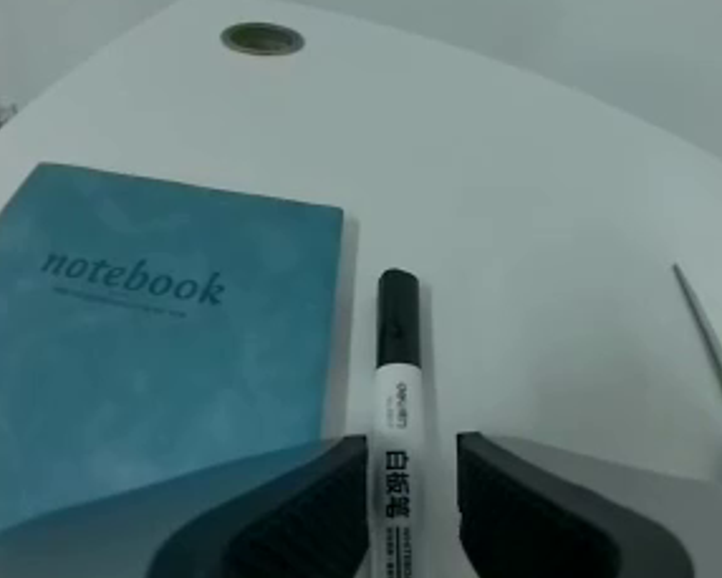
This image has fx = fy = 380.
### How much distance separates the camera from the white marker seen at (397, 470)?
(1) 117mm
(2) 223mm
(1)

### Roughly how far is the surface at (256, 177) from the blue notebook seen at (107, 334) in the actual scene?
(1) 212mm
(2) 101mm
(2)

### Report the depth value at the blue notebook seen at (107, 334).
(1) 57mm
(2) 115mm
(2)

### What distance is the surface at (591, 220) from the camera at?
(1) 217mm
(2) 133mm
(1)

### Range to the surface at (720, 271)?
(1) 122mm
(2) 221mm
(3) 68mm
(2)

